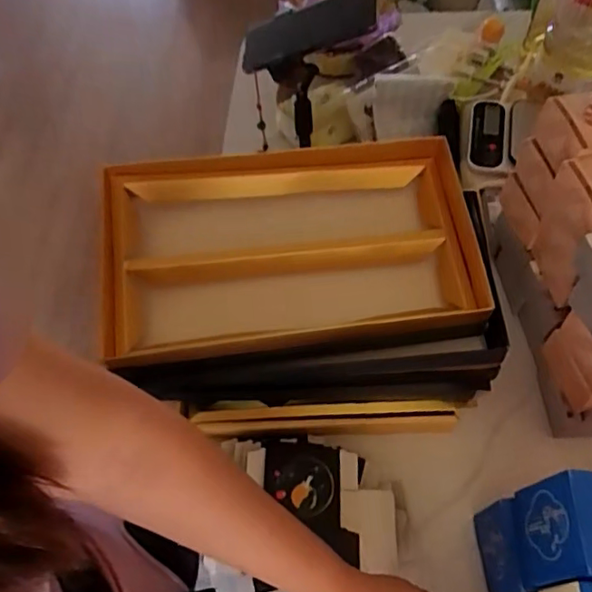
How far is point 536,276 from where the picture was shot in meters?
0.68

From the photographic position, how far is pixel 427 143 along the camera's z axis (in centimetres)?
64.0

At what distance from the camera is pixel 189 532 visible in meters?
0.42

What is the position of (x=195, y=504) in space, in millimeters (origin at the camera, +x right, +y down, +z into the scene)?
(-74, 153, 409)

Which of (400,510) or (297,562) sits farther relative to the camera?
(400,510)

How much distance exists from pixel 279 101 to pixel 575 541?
2.414 ft

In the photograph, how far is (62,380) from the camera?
0.33 m

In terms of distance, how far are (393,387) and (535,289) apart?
22.0 cm

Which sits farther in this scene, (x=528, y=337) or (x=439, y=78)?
(x=439, y=78)

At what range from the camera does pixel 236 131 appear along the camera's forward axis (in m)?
1.10

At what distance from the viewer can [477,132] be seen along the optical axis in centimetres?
84.2

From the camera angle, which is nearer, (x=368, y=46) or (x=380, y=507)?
(x=380, y=507)

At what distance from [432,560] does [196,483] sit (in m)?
0.34

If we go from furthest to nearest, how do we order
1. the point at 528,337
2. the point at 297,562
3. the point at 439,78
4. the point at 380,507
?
the point at 439,78 → the point at 528,337 → the point at 380,507 → the point at 297,562

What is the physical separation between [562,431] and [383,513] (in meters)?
0.23

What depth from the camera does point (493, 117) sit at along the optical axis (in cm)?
85.6

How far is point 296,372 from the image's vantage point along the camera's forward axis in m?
0.61

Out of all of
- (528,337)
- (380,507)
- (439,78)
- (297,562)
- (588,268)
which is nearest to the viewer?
(297,562)

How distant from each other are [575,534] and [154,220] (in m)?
0.54

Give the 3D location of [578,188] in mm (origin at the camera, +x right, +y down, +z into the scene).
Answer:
(274, -104, 549)

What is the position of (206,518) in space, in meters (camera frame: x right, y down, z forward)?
(-0.067, 0.165, 0.415)

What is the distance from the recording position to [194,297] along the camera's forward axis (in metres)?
0.64

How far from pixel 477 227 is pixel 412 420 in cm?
23.8
